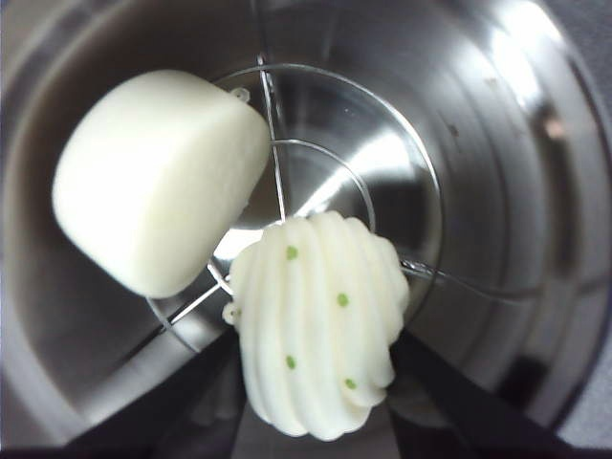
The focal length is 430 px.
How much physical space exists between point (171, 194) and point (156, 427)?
5.6 cm

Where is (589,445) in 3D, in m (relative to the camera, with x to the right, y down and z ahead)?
(0.154, 0.122, 0.240)

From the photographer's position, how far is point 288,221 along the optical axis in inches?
4.39

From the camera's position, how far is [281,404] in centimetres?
9.6

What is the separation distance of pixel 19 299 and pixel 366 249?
0.296 ft

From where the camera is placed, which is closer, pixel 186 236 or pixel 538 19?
pixel 538 19

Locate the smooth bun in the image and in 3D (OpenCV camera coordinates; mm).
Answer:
(153, 182), at (-39, -11, 105)

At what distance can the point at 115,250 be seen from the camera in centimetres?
11.1

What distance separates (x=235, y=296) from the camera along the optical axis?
4.24 inches

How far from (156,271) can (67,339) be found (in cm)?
3.4

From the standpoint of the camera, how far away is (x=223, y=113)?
0.112 metres

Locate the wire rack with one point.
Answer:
[277, 163]

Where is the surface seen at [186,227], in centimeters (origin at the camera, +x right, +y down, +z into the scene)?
(-3.3, 0.0, 11.4)

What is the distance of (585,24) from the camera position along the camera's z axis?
0.736 feet

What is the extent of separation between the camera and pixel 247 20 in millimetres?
131

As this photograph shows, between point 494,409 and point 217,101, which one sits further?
point 217,101

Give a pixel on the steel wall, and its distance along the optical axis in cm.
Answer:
[497, 143], 11.7 cm

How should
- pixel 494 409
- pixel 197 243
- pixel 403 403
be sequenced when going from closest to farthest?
pixel 494 409 < pixel 403 403 < pixel 197 243

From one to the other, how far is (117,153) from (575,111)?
0.107m

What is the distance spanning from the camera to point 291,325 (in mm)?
95
